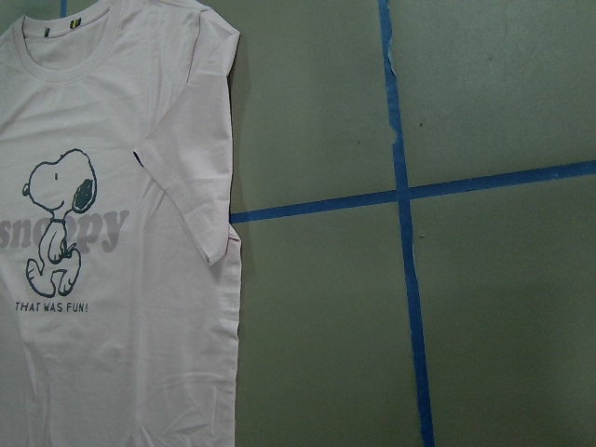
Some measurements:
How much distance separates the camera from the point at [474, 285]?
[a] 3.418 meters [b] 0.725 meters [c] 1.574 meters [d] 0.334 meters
d
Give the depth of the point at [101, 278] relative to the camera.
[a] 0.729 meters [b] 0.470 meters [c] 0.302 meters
b
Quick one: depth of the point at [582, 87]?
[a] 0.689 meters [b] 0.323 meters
b
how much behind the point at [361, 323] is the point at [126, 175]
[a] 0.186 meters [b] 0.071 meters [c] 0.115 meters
c
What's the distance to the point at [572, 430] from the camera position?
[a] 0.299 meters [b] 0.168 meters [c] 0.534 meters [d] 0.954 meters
a
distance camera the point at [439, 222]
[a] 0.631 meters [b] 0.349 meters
b
